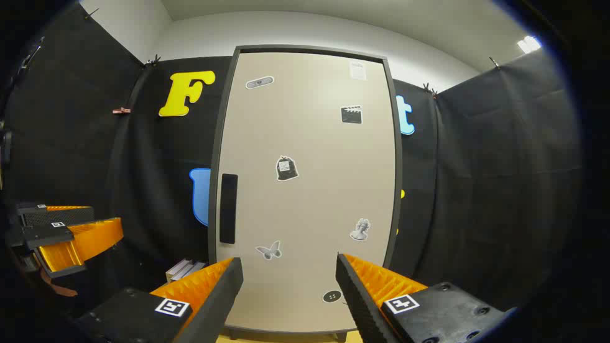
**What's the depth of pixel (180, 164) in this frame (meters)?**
About 0.785 meters

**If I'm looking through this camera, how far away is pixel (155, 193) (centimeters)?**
About 74.6 centimeters

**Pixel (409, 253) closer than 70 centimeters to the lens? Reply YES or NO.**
NO

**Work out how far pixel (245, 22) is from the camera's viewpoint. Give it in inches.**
About 38.0 inches

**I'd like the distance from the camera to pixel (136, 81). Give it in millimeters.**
About 750 millimeters

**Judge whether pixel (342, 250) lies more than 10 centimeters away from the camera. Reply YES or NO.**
YES

